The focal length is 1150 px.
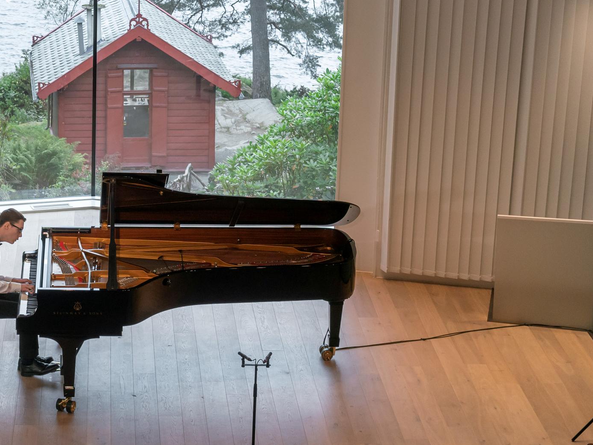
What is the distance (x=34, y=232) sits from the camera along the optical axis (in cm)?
1207

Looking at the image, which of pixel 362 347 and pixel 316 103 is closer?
pixel 362 347

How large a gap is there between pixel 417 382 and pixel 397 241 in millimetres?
2311

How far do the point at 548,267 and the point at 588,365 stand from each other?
0.91 m

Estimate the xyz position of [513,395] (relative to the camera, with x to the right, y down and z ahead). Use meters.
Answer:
(1.48, 1.20, 8.62)

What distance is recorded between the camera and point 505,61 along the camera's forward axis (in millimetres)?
10330

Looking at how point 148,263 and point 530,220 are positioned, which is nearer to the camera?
point 148,263

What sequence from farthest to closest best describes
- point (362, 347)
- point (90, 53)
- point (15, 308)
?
point (90, 53)
point (362, 347)
point (15, 308)

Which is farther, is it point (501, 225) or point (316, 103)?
point (316, 103)

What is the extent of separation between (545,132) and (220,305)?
125 inches

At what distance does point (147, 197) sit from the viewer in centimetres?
817

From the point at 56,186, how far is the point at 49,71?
57.6 inches

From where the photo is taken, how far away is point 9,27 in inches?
570

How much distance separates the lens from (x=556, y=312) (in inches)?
389

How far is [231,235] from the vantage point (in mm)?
8592

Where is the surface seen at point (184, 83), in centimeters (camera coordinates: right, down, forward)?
(-143, -179, 1476)

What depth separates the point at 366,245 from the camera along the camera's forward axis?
36.8ft

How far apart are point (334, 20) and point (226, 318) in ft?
21.3

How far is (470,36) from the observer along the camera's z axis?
10.3m

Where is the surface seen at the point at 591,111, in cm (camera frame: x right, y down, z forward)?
(244, -96, 1023)

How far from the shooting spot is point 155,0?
1466 cm

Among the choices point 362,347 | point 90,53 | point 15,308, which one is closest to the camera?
point 15,308

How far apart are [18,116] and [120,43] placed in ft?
5.85
